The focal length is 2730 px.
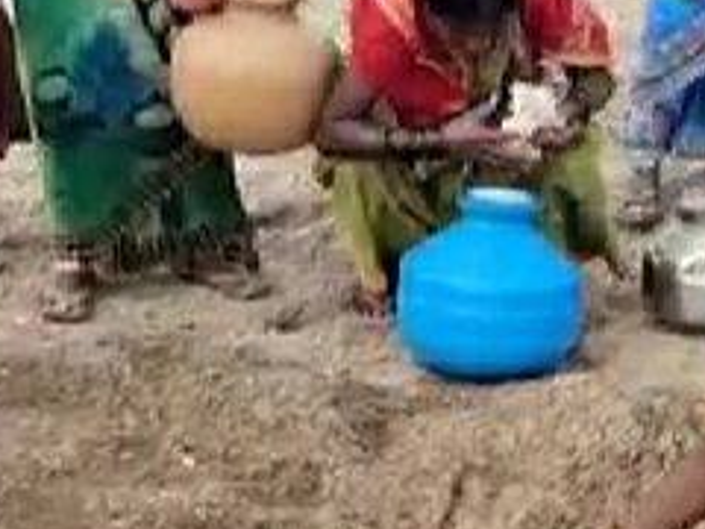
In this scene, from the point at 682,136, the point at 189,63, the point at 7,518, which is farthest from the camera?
the point at 682,136

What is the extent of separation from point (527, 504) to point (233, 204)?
1538mm

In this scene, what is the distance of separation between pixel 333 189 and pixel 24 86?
0.65 meters

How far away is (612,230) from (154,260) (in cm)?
94

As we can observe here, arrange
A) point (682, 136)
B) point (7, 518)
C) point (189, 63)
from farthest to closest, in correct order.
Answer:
point (682, 136), point (189, 63), point (7, 518)

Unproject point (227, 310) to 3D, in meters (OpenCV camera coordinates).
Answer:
(-0.25, 0.09, 5.51)

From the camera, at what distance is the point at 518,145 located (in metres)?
5.08

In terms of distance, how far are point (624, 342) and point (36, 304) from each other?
3.86 ft

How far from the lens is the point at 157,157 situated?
5.56 metres

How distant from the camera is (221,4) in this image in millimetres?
5272

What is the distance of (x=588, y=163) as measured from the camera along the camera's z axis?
5325 millimetres

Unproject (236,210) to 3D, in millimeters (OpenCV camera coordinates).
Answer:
(-238, -112, 5660)

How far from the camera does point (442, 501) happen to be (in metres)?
4.36

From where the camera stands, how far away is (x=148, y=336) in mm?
5304

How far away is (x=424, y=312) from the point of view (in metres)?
4.91

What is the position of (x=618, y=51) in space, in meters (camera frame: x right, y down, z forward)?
(0.74, -0.59, 7.55)

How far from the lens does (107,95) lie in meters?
5.45

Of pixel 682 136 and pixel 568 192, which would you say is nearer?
pixel 568 192

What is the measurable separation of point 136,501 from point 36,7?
1.33 metres

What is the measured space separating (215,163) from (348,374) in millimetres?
724

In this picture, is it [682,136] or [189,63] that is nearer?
[189,63]

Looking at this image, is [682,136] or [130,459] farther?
[682,136]

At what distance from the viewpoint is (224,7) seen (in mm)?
5256
